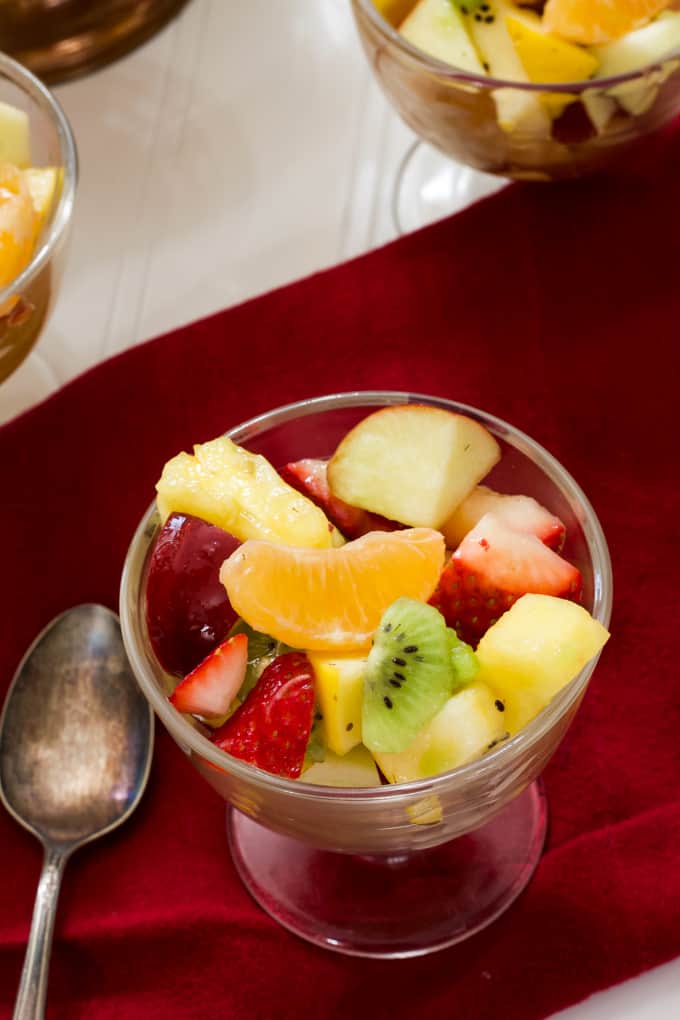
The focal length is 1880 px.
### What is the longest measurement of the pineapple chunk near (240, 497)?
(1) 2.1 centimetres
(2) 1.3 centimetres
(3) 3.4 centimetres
(3)

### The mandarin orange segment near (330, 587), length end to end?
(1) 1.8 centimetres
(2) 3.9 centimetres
(2)

